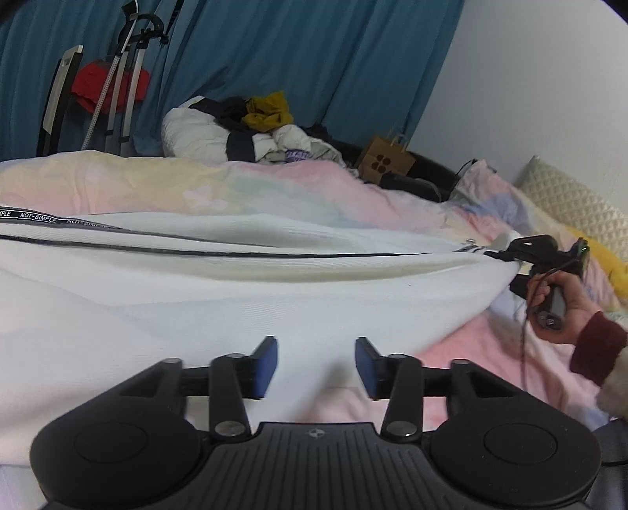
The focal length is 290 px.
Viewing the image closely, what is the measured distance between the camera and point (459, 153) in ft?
5.66

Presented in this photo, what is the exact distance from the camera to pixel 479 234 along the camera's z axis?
0.92 metres

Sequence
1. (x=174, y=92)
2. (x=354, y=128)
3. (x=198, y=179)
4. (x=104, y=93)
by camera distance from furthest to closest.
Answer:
(x=354, y=128)
(x=174, y=92)
(x=104, y=93)
(x=198, y=179)

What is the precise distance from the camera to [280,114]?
1.12m

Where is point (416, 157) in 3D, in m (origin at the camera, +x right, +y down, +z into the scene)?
(0.623, -0.777, 1.750)

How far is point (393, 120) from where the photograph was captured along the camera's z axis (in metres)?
1.87

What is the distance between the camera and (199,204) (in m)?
0.41

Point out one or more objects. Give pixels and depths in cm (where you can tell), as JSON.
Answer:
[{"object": "brown paper bag", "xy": [387, 163], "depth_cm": 172.0}, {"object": "pastel bedspread", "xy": [235, 192], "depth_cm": 47.4}, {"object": "white ribbed garment", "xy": [196, 290]}, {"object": "blue curtain", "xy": [314, 59], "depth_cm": 135.2}, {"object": "cream pillow", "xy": [573, 204]}]

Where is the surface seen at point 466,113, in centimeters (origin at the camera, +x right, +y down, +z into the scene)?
(100.1, -111.5, 161.8)

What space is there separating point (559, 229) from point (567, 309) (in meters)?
0.90

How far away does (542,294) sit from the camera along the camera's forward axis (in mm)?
324

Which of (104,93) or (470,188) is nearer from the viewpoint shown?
(104,93)

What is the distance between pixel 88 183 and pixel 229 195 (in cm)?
23.8

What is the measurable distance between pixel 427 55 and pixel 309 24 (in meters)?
0.96

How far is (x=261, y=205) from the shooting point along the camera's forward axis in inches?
18.26

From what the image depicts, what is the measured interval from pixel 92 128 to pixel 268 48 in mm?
973

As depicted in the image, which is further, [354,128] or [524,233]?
[354,128]

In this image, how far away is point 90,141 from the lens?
95.8cm
